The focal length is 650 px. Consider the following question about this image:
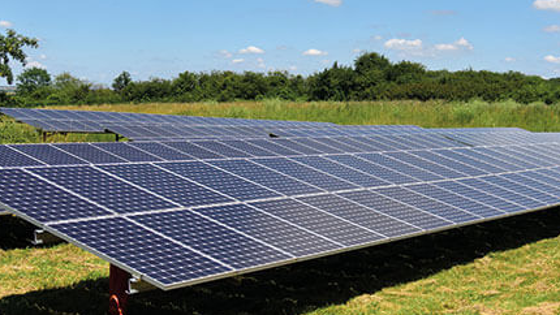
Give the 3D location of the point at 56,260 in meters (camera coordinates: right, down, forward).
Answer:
(-4.19, 1.96, 12.37)

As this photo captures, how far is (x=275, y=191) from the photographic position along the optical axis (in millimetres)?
10945

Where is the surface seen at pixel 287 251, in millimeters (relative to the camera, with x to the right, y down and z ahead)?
(98, 1242, 8466)

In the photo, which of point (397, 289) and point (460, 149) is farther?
point (460, 149)

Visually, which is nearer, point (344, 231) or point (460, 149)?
point (344, 231)

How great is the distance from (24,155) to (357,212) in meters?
6.96

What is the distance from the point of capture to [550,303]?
9.75 m

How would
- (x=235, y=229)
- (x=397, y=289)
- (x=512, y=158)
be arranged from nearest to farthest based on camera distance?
(x=235, y=229) → (x=397, y=289) → (x=512, y=158)

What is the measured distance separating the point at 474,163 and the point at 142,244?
1086cm

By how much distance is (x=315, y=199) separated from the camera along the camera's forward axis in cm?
1091

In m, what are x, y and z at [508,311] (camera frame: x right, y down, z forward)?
(3.41, 2.30, 9.38)

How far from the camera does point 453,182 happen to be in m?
13.8

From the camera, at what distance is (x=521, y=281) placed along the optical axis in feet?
36.5

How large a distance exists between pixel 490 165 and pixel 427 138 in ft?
17.3

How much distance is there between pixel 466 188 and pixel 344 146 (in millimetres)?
5203

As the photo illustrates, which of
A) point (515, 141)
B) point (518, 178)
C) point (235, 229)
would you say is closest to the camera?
point (235, 229)

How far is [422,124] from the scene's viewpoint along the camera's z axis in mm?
42128

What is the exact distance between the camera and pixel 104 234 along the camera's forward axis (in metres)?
7.94

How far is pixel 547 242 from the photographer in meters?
14.5

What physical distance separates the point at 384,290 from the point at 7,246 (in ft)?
26.4

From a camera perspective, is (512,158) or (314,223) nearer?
(314,223)

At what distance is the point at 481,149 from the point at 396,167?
17.2ft

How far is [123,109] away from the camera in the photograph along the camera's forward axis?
6499 cm
